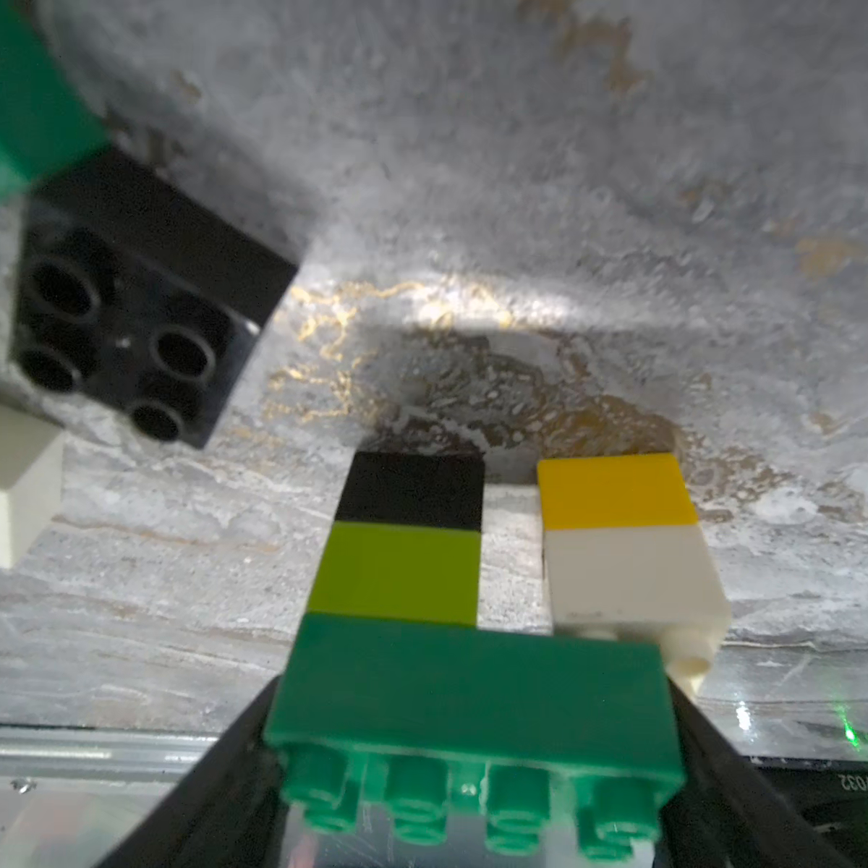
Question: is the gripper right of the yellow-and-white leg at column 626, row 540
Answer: No

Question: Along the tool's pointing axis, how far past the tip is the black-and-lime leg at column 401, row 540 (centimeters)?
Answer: Roughly 1.4cm.

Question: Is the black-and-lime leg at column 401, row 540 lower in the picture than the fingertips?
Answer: No.

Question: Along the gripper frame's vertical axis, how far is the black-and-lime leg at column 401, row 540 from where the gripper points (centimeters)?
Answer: Shift 2.6cm up.

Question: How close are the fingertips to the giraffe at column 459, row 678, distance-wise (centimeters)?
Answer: 2.2cm away.

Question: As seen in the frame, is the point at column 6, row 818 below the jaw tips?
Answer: Yes.

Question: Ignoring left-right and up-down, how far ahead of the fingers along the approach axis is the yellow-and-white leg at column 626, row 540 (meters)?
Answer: 0.015m.

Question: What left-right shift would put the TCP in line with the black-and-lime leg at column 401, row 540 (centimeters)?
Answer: My estimate is 1.5cm to the left.

